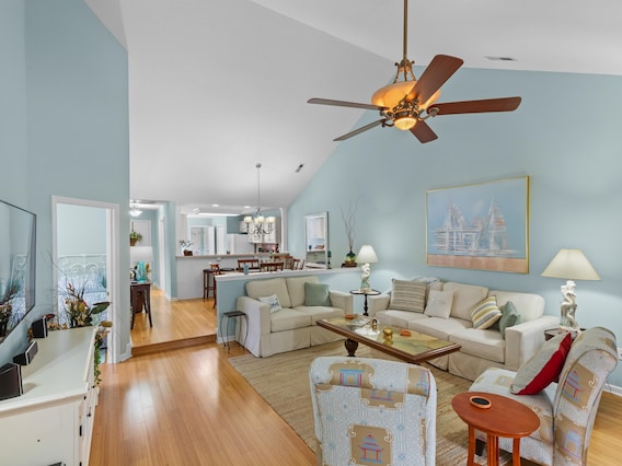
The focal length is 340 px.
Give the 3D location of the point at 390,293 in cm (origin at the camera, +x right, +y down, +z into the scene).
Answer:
(121, 93, 512)

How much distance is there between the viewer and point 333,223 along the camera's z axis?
23.9 ft

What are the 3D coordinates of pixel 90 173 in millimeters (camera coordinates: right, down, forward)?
(-2484, -672, 3817)

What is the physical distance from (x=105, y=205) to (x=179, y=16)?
2.33m

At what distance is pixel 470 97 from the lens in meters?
4.59

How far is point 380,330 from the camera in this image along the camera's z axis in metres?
3.65

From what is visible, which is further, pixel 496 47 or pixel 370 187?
pixel 370 187

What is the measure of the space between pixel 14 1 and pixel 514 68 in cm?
443

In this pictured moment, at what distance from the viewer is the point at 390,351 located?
306 cm

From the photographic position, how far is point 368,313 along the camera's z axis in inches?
208

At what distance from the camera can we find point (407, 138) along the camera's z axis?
5.53 metres

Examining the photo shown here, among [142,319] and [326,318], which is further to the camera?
[142,319]

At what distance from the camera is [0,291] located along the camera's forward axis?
1.89 m

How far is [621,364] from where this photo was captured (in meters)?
3.25

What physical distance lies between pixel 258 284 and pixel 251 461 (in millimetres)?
2692

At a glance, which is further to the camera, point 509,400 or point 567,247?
point 567,247

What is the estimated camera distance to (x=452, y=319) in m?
4.22

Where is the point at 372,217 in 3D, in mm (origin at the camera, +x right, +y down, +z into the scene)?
(1161, -297, 6281)

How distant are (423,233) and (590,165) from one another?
7.43ft

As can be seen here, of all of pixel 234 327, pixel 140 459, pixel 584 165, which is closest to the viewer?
pixel 140 459

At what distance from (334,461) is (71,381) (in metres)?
1.56

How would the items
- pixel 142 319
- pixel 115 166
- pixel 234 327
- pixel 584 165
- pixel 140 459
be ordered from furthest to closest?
pixel 142 319 → pixel 234 327 → pixel 115 166 → pixel 584 165 → pixel 140 459

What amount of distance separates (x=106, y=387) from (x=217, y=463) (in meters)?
1.88
